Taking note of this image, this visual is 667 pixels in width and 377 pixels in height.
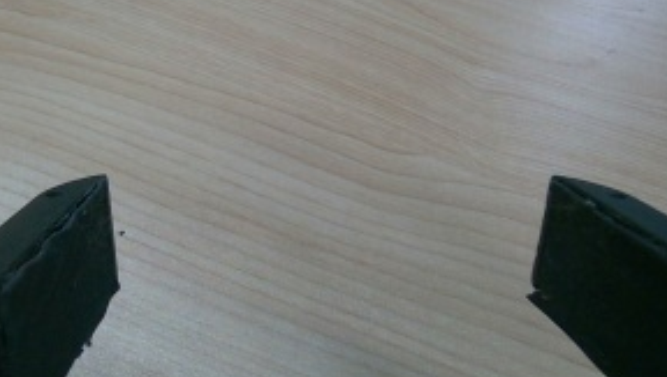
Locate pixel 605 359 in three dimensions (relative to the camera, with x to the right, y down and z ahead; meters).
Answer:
(0.042, 0.027, 0.085)

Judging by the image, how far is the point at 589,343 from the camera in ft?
0.29

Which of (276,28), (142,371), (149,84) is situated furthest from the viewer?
(276,28)

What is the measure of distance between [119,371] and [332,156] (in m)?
0.09

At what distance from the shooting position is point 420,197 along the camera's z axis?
0.17 metres

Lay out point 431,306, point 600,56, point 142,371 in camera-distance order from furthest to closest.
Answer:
1. point 600,56
2. point 431,306
3. point 142,371

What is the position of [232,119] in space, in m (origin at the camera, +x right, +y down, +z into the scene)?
(-0.036, -0.025, 0.175)

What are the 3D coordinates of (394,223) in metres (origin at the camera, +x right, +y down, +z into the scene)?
(0.019, 0.011, 0.162)

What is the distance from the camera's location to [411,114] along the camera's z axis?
193 mm

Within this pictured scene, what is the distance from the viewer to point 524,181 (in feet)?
0.60

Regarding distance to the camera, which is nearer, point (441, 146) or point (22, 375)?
point (22, 375)

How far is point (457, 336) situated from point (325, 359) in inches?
1.48

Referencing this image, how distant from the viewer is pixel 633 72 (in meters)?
0.23

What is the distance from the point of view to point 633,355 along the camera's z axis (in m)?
0.08

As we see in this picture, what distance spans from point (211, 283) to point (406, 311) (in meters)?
0.06

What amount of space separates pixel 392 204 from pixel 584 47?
0.14 meters

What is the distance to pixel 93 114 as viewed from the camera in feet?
0.54

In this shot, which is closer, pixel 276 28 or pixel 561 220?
pixel 561 220

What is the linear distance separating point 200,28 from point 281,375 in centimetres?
14.2

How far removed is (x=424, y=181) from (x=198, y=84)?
8.9 centimetres

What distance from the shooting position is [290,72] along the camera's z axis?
19.5 centimetres

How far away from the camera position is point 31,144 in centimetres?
15.3

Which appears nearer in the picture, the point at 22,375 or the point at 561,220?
the point at 22,375
